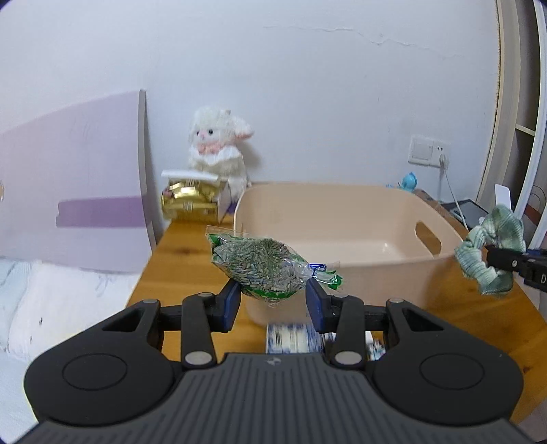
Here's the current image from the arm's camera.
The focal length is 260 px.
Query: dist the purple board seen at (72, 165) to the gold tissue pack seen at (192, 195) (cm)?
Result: 44.8 cm or so.
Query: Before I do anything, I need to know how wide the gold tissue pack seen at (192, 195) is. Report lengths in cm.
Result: 10.2 cm wide.
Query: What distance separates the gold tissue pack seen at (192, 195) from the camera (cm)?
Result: I'd estimate 51.2 cm.
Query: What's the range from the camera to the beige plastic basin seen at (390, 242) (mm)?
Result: 449 mm from the camera.
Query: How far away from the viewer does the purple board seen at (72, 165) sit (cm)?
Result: Approximately 57.2 cm.
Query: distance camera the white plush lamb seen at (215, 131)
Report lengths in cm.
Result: Somewhere near 54.8 cm.
